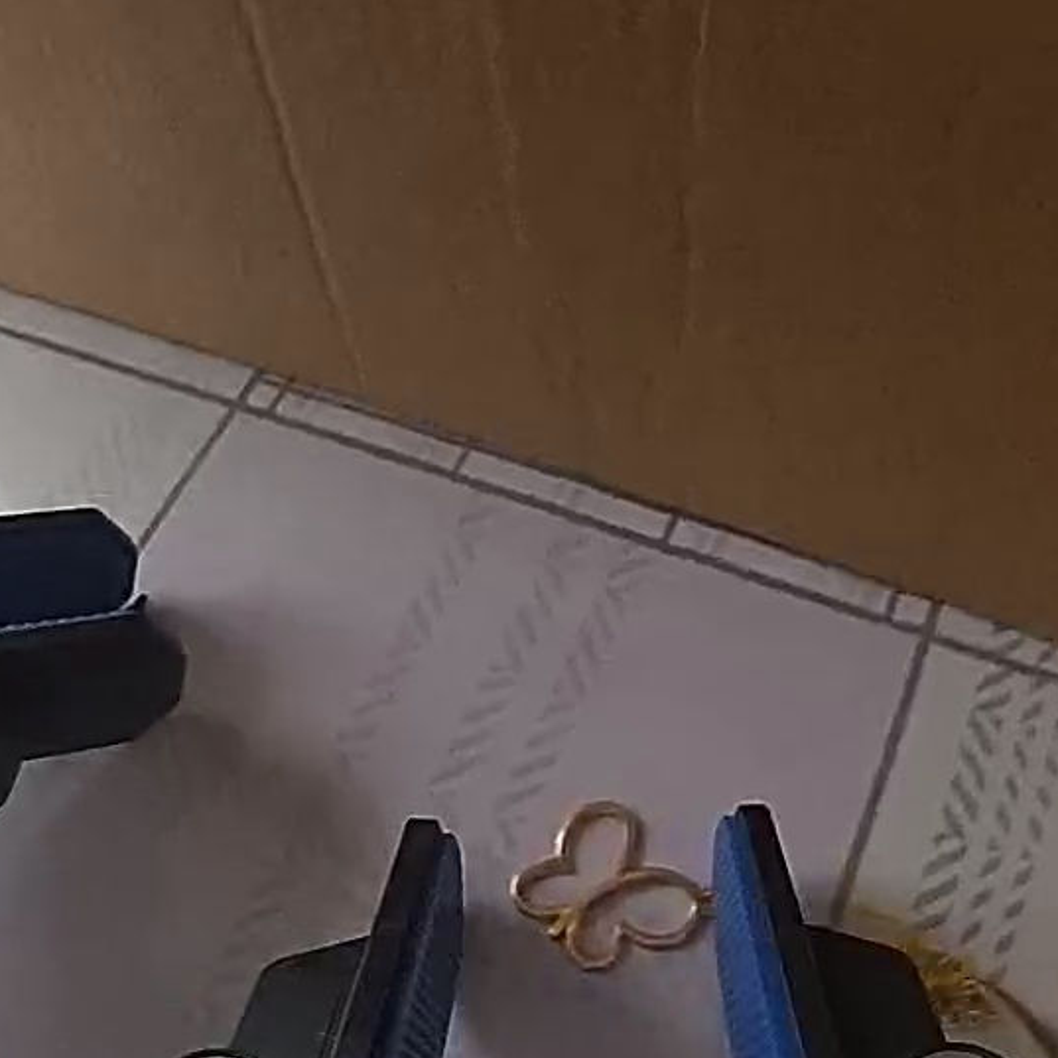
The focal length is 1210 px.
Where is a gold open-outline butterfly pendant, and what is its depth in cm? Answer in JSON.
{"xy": [611, 895], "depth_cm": 14.6}
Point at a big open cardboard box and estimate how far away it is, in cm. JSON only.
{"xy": [956, 156], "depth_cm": 9.9}
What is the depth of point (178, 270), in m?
0.170
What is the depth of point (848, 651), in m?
0.164
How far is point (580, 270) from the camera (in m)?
0.135
